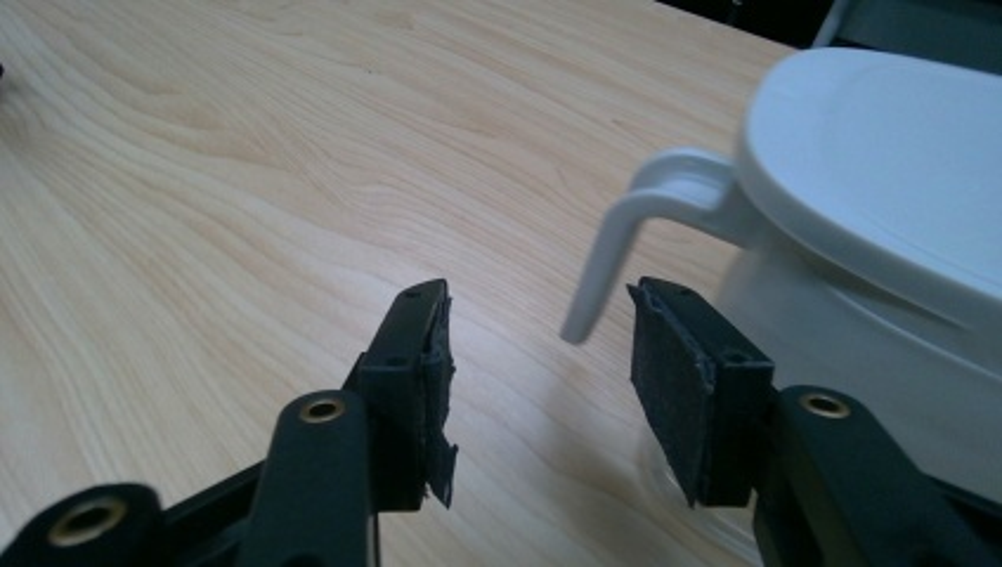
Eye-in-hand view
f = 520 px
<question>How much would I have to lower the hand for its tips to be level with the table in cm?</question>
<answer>The tips are 8 cm up.</answer>
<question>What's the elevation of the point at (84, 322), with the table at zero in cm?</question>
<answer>It's 0 cm up.</answer>
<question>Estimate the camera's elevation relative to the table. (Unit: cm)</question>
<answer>The camera is at 17 cm.</answer>
